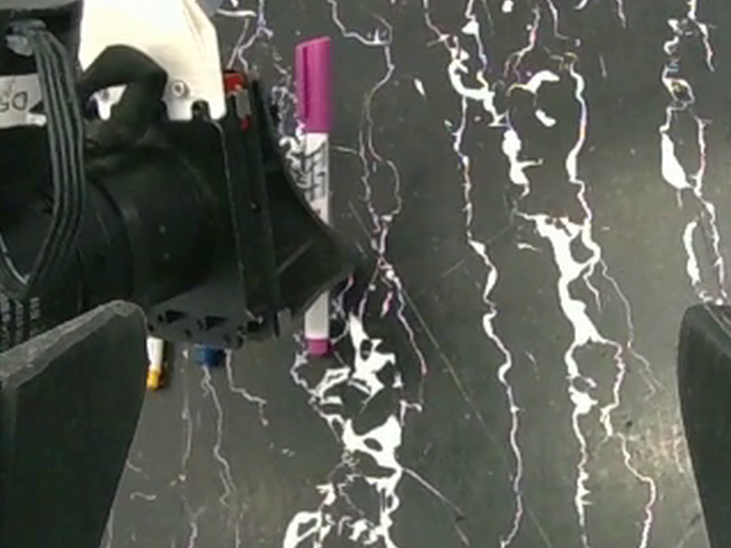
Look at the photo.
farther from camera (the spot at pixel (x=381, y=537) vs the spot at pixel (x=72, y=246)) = spot at pixel (x=381, y=537)
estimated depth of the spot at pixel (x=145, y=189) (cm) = 30
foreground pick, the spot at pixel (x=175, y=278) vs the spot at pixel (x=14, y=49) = spot at pixel (x=14, y=49)
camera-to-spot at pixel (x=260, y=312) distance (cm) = 33
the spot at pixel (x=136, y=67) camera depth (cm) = 31
